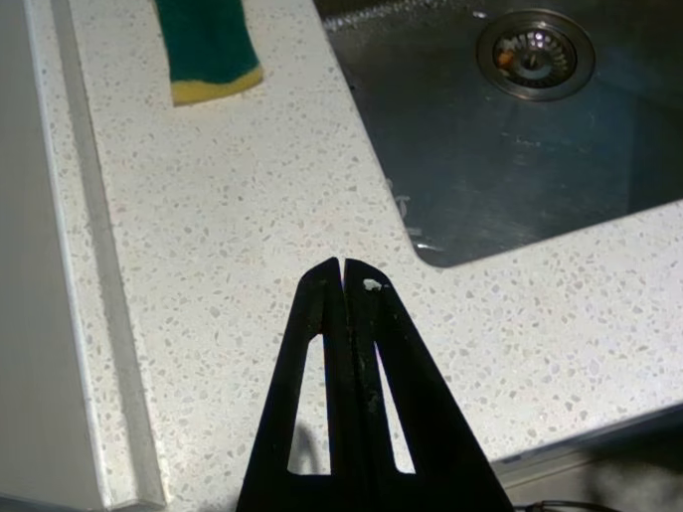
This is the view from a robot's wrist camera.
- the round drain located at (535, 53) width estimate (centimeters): 12.0
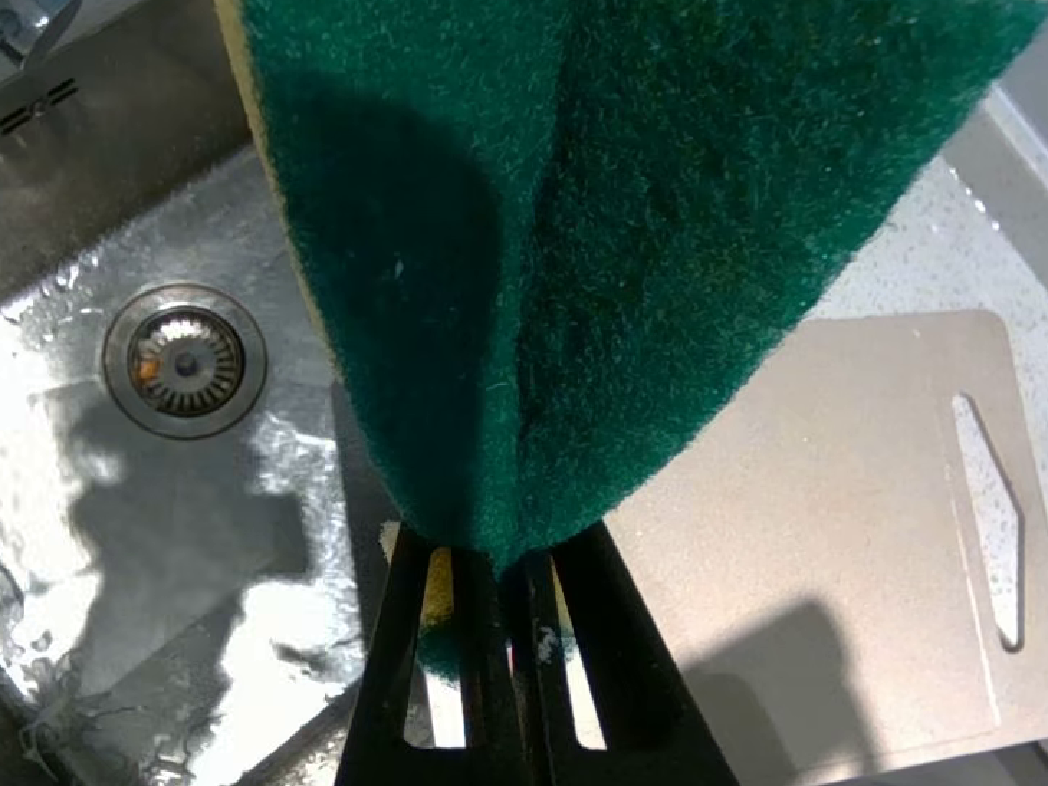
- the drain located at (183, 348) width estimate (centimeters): 11.9
